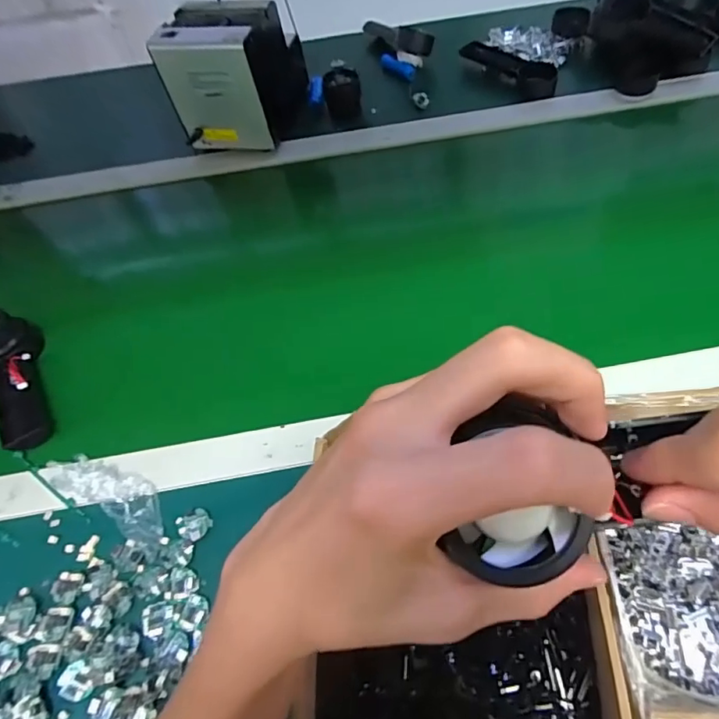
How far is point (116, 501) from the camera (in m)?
0.41
